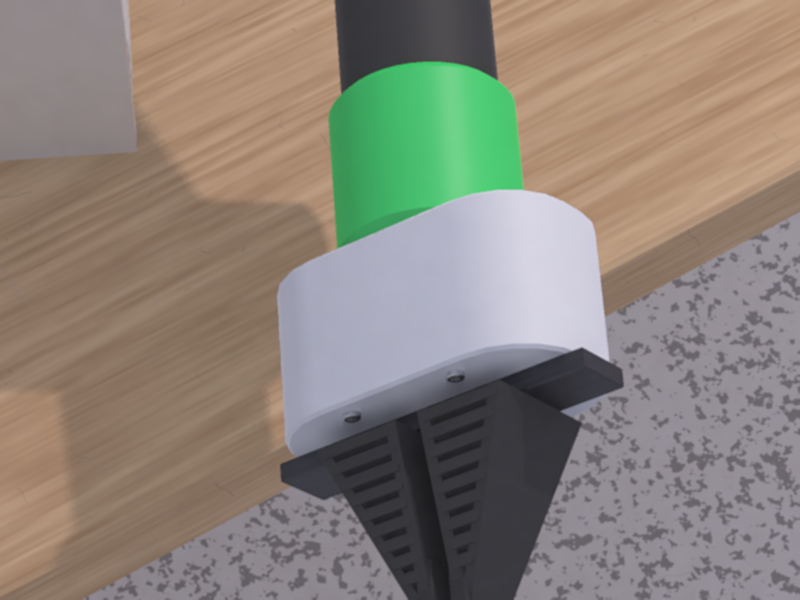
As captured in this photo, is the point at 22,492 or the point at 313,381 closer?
the point at 313,381

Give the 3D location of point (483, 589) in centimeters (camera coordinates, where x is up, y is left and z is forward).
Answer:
(-7.4, -2.1, 80.8)

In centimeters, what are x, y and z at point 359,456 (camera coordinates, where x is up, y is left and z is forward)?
(-4.1, 1.1, 83.1)

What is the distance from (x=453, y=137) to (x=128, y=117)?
7.75 inches

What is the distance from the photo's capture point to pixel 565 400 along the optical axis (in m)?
0.822

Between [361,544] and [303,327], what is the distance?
1026 mm

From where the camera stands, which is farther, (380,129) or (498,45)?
(498,45)

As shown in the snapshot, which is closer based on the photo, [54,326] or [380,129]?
[380,129]

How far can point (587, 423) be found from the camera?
1912 millimetres

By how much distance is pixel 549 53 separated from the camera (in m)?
1.056

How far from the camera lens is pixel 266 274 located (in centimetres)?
100.6

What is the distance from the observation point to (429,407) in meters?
0.820

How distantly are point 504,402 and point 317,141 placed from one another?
0.801 ft

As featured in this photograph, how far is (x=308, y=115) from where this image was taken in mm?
1041

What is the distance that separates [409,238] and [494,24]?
0.798ft

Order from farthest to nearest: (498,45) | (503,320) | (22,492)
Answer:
(498,45)
(22,492)
(503,320)

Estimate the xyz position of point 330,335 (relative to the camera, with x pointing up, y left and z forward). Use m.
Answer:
(-0.009, 0.018, 0.840)

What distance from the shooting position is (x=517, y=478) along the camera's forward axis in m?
0.816

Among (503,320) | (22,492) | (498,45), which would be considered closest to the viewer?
(503,320)

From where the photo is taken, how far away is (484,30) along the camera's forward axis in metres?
0.881

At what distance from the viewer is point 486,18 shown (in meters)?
0.885

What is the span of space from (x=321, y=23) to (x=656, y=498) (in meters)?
0.864

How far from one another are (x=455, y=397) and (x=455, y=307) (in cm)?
2.3
